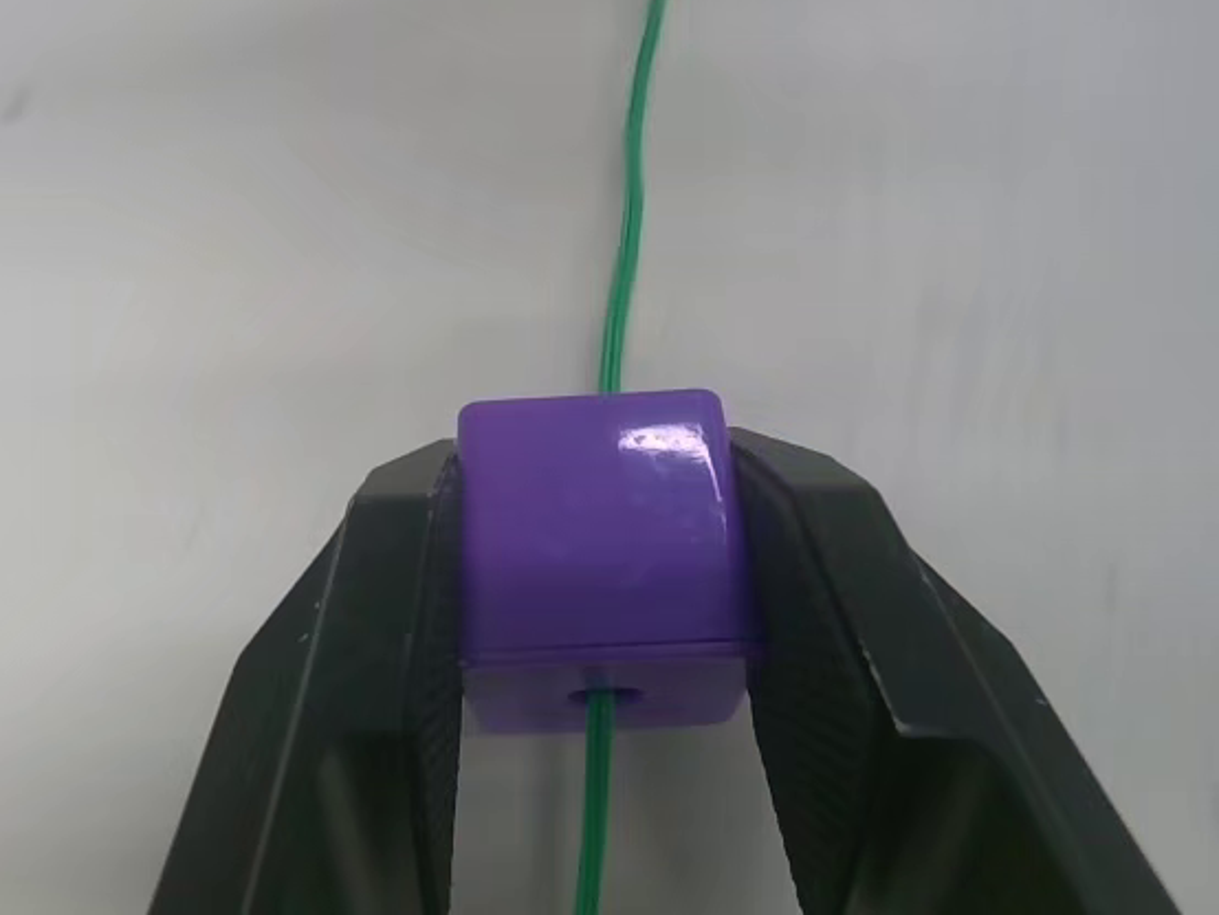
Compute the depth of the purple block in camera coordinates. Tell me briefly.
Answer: It's about 3in away.
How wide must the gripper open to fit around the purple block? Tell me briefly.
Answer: 1in wide.
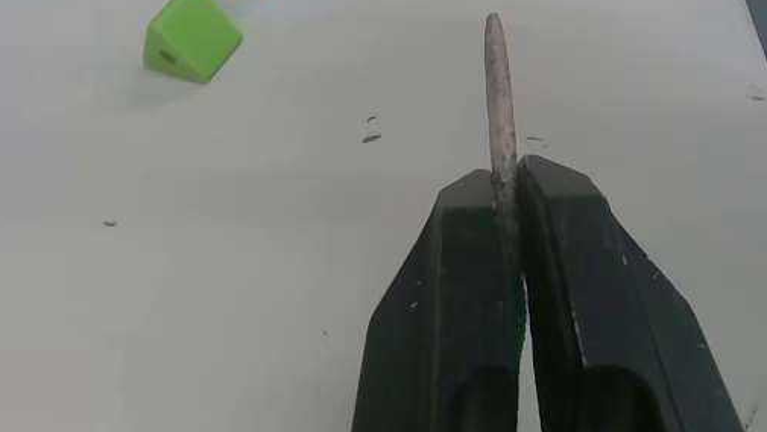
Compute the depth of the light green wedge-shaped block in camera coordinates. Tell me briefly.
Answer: It's about 10in away.
